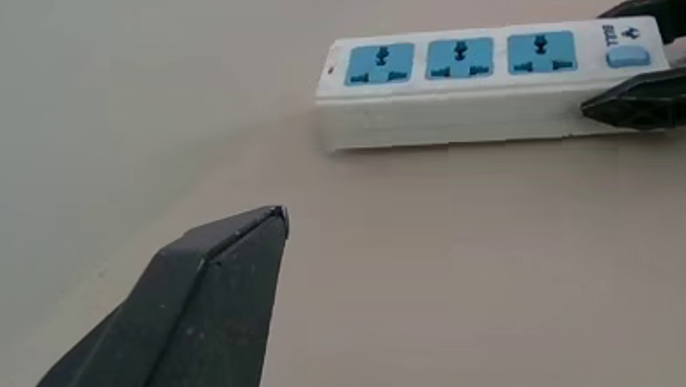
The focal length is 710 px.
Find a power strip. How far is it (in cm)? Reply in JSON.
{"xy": [474, 86], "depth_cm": 33.7}
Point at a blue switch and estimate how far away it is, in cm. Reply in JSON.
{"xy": [619, 55], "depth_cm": 33.3}
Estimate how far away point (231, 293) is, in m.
0.08
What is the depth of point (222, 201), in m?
0.36
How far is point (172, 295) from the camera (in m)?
0.07
